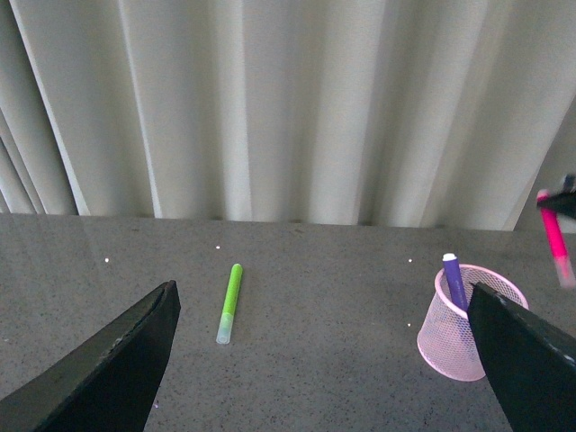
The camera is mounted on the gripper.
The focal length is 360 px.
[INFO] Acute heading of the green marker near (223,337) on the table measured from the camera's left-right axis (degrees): 88
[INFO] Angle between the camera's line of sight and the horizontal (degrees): 31
